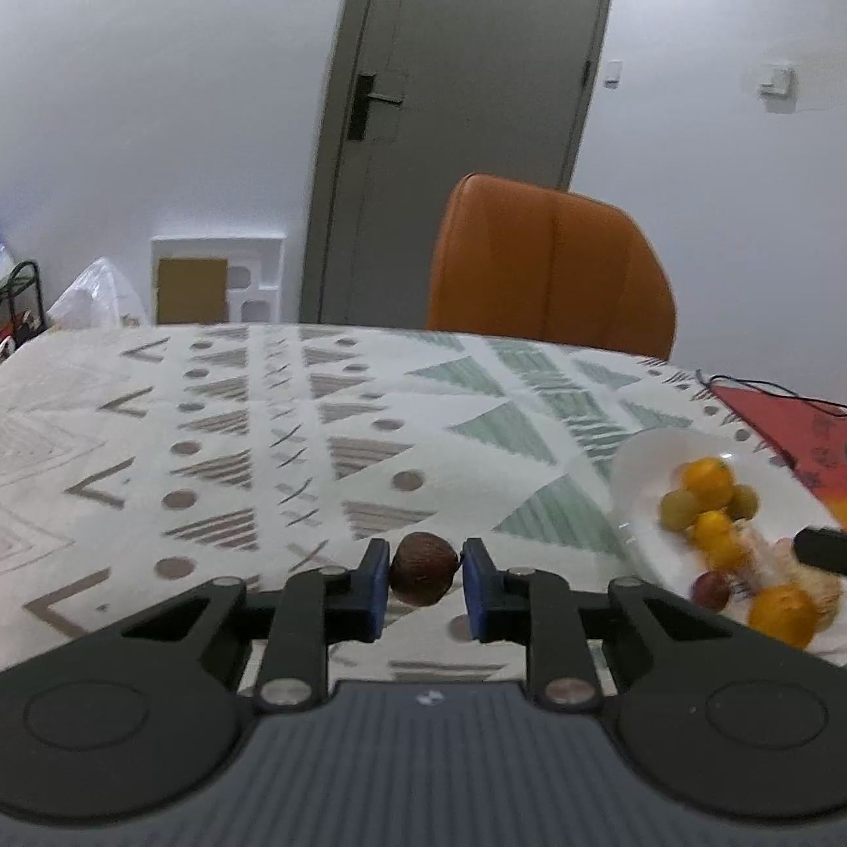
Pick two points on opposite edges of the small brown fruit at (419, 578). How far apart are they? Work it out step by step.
Physical span ≈ 2.1 cm
Endpoints: (409, 604), (436, 535)
Span in pixels = sqrt((436 - 409)^2 + (604 - 535)^2) = 74 px
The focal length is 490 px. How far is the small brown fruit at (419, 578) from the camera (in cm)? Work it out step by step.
Depth = focal length * physical span / span in pixels = 490 * 2.1 / 74 = 13.9 cm
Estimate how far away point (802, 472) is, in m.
0.401
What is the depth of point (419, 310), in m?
1.696
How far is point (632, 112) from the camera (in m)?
1.161
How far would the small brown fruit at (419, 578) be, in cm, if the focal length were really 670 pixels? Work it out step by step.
Depth = focal length * physical span / span in pixels = 670 * 2.1 / 74 = 19.0 cm
